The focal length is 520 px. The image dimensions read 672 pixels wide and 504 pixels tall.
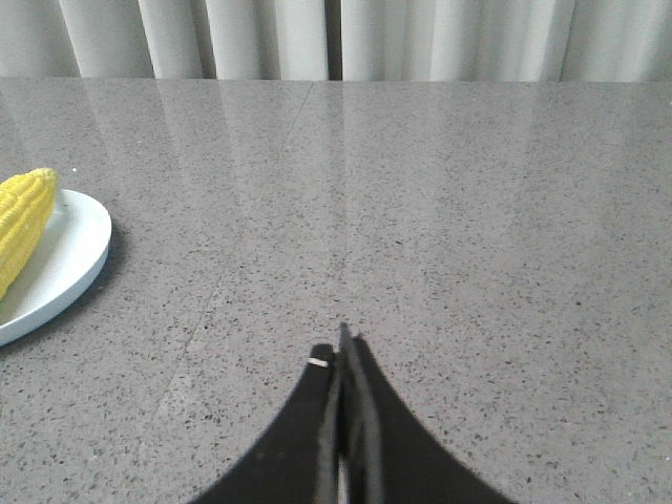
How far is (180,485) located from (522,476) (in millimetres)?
158

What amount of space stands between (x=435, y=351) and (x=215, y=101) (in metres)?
0.47

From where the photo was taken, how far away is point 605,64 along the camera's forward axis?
65.5 cm

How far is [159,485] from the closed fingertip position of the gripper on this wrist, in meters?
0.17

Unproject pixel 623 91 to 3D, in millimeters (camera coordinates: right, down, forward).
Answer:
(346, -176, 622)

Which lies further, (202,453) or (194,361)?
(194,361)

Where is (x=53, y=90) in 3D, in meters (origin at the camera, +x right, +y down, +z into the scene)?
(-0.372, -0.198, 0.694)

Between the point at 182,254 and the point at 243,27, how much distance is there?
0.41 meters

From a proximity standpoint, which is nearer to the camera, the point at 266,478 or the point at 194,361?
the point at 266,478

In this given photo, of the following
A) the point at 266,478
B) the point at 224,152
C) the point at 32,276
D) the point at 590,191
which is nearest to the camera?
the point at 266,478

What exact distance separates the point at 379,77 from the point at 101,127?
35.7 cm

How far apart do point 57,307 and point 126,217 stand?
118 millimetres

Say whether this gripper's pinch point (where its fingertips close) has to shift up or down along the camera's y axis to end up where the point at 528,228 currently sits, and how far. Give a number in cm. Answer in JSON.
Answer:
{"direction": "up", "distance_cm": 4.1}

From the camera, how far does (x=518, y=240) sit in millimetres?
387

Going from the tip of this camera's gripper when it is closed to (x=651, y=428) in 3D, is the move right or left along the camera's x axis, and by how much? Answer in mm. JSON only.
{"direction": "right", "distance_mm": 154}

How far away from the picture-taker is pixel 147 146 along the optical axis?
543mm

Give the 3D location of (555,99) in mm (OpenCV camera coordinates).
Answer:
(262, -165, 611)

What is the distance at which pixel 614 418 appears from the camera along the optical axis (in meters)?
0.26

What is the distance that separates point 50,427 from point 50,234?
191 mm

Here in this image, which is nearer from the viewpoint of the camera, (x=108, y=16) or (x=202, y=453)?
(x=202, y=453)

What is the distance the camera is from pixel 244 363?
0.30 metres

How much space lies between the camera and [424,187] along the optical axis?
0.46 m

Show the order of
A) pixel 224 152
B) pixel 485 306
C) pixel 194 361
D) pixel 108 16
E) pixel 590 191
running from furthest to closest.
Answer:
pixel 108 16
pixel 224 152
pixel 590 191
pixel 485 306
pixel 194 361

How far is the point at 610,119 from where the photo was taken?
558mm

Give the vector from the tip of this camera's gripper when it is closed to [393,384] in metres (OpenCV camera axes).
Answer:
(0.030, 0.047, 0.167)

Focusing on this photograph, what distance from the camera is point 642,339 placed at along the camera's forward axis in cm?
30.4

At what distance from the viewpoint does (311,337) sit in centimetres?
31.3
